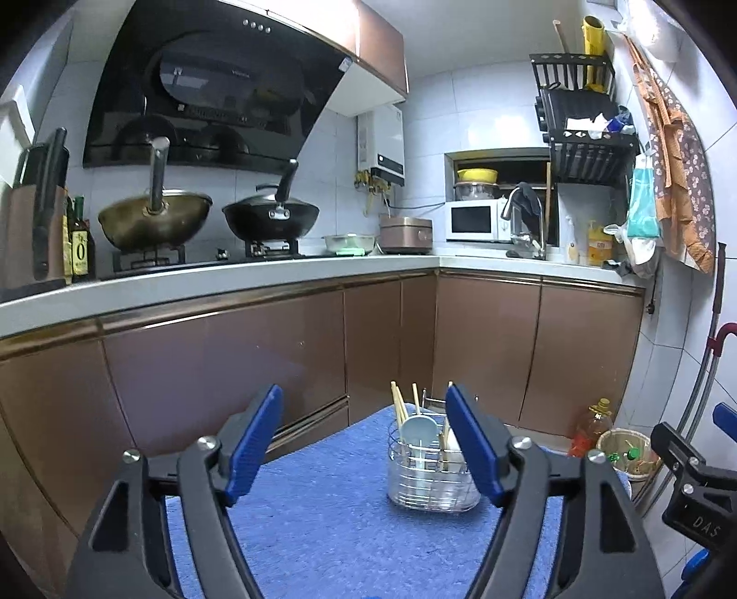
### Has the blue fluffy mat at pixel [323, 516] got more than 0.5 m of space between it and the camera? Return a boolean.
False

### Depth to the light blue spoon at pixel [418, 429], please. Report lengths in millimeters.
About 345 mm.

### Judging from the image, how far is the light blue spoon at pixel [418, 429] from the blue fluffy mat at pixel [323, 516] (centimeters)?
About 19.6 cm.

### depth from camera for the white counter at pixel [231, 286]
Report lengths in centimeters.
About 47.3 cm.

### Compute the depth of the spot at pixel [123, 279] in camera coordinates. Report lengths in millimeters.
About 313 mm.

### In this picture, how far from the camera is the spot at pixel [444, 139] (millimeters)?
About 1567 mm.

